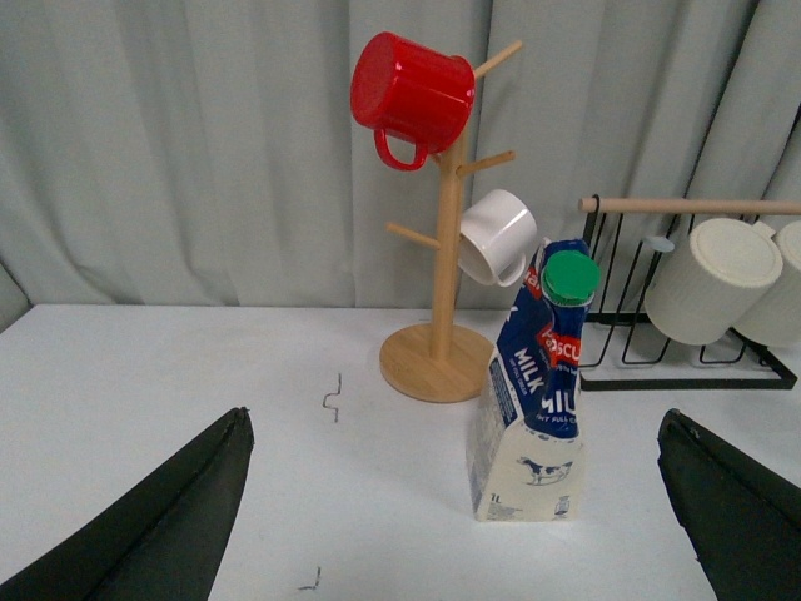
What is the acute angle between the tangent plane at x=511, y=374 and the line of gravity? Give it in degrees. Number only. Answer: 38
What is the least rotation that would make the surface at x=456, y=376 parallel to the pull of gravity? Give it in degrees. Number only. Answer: 87
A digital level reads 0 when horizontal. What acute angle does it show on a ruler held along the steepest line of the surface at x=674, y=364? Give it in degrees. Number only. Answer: 4
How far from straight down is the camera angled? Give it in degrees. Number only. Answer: 59
